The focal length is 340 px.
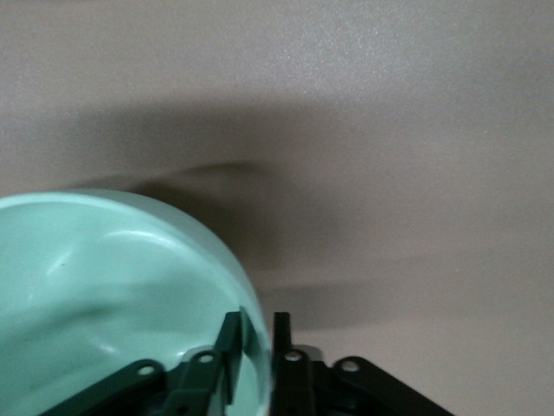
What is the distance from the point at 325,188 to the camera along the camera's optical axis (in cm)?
15.1

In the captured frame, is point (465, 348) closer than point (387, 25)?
No

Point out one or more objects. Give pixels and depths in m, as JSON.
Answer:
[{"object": "green bowl", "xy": [103, 287], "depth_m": 0.159}]

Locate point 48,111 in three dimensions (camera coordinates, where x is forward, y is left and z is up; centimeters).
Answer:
(14.2, 9.9, 4.2)

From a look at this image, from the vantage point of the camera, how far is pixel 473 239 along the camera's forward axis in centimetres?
15.8

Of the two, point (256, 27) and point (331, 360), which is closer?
point (256, 27)

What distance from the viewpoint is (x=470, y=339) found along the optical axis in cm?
17.6

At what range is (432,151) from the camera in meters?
0.14

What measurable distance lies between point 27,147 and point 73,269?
5.8 cm

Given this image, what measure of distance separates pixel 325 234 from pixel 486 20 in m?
0.11

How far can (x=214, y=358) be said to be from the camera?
11.8cm

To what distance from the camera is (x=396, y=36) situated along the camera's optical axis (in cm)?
13.1

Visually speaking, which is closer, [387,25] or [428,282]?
[387,25]

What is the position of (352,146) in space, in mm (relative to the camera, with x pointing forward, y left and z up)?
(145, -32, 27)

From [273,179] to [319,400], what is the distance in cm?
8.8

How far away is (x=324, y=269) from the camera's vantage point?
0.536 feet

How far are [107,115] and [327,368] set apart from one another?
13.4 cm

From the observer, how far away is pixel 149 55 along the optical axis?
0.441ft
